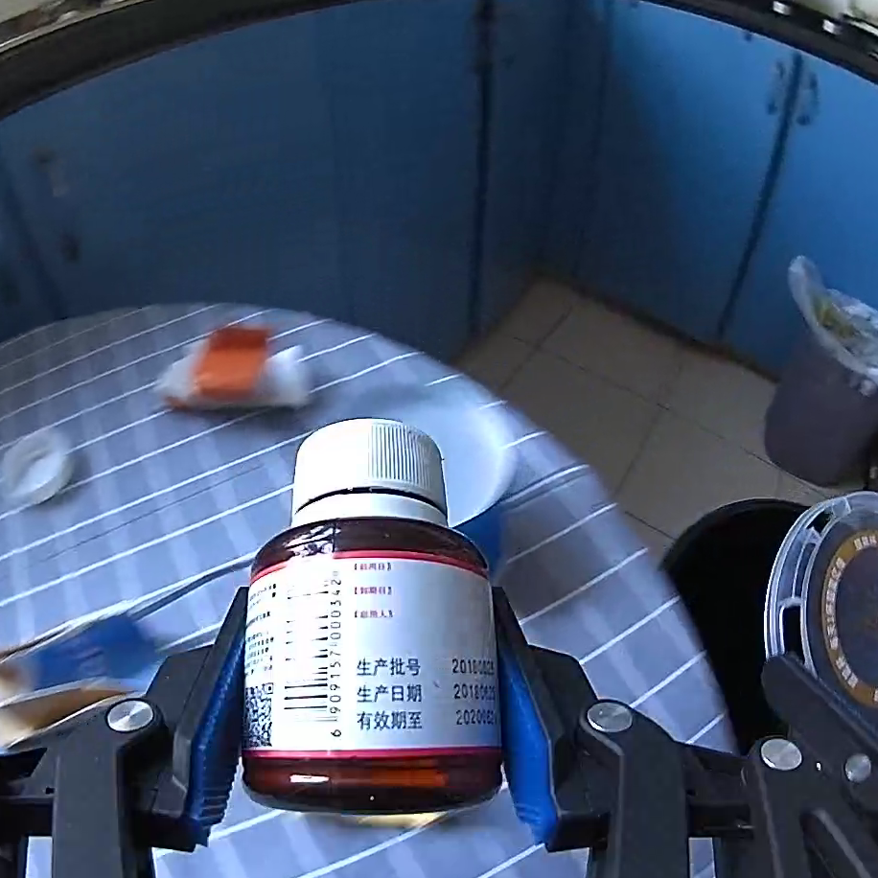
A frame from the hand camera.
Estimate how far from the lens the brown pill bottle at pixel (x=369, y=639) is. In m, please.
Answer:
0.084
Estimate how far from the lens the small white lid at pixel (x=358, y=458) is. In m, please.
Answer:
0.105
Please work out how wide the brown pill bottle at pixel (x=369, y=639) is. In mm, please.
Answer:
40
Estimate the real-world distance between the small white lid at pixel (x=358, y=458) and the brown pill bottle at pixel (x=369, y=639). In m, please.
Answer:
0.034
